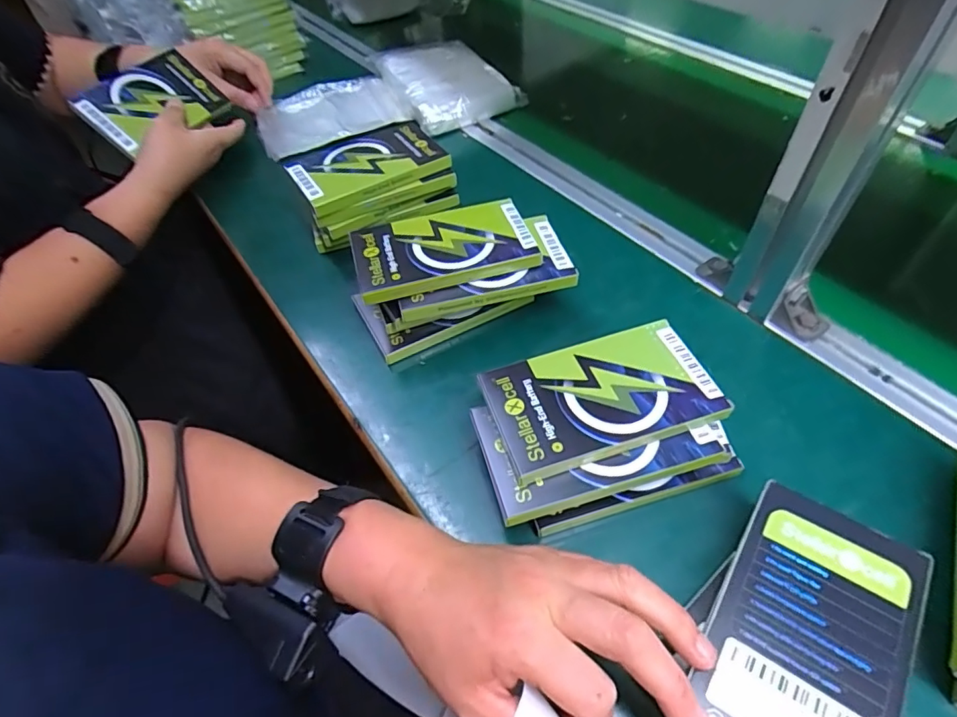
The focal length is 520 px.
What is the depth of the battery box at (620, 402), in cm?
32.0
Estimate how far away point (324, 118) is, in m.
0.621
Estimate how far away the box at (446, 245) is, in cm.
40.1
